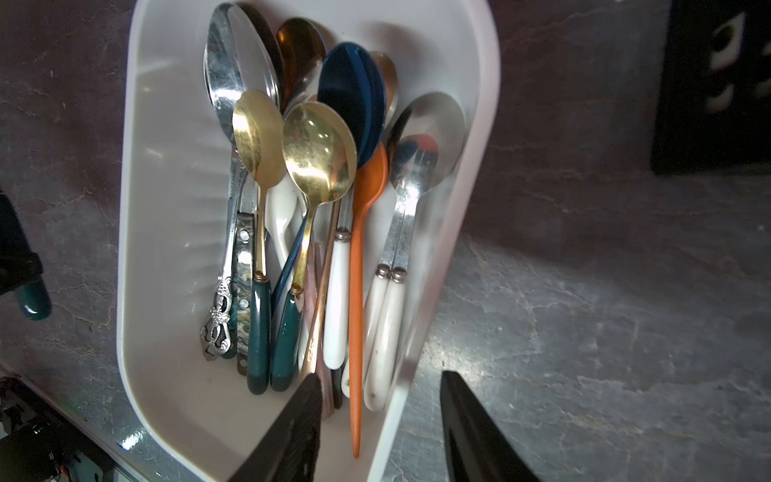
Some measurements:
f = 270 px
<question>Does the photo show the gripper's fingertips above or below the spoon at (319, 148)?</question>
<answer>Below</answer>
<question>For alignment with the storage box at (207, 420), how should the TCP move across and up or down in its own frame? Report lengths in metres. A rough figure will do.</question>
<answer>0.11 to the left and 0.09 down</answer>
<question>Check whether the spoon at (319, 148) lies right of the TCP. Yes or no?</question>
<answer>No</answer>
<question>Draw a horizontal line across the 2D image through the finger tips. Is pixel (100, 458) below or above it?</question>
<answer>Below</answer>
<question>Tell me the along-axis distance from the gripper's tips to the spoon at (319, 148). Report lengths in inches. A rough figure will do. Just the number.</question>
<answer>3</answer>
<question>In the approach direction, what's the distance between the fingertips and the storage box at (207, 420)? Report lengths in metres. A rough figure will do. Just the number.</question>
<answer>0.04</answer>
